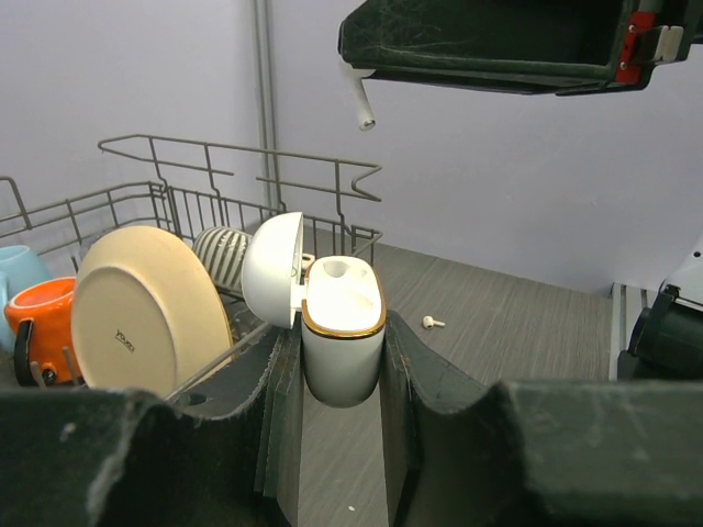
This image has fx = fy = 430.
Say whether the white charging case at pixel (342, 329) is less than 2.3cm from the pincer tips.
No.
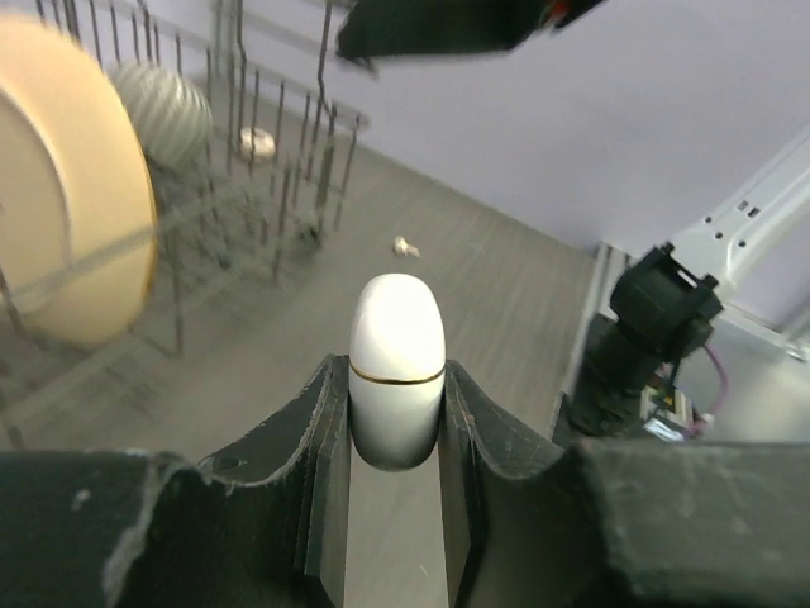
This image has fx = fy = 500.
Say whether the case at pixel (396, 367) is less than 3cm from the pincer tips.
No.
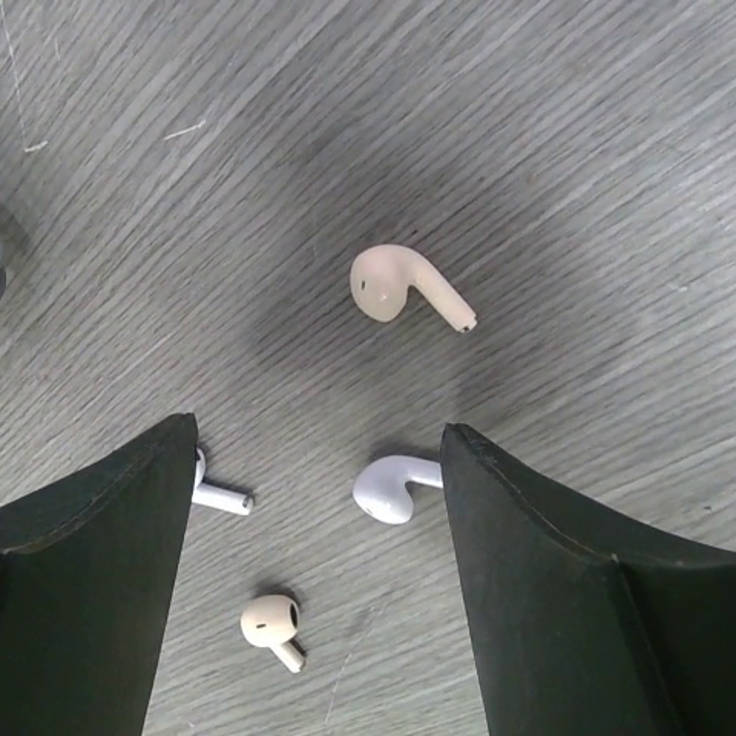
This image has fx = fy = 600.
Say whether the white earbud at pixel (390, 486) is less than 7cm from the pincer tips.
Yes.
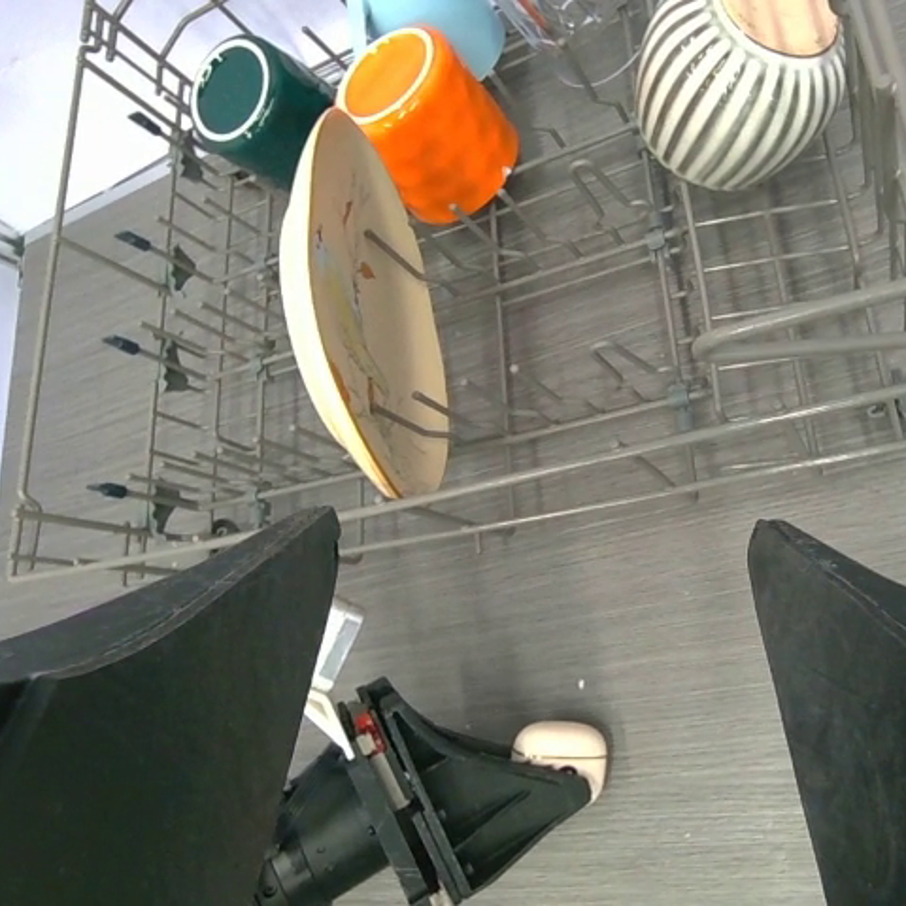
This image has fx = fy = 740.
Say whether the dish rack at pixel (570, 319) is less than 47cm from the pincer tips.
Yes.
